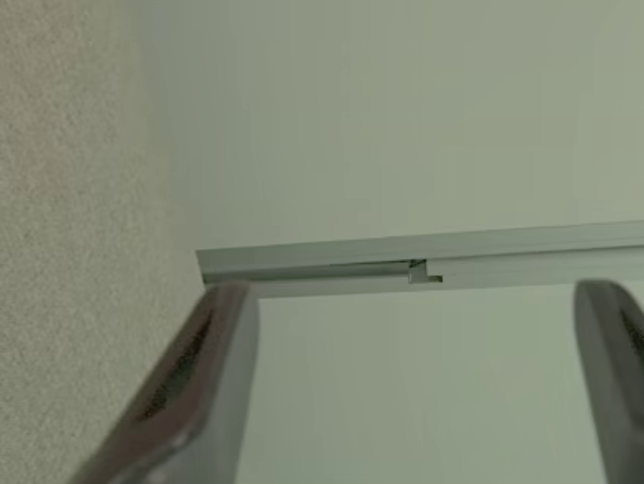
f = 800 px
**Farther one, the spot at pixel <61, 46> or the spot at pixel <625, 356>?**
the spot at pixel <61, 46>

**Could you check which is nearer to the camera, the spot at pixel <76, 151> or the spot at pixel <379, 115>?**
the spot at pixel <76, 151>

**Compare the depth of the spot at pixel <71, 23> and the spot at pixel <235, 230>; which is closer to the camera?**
the spot at pixel <71, 23>

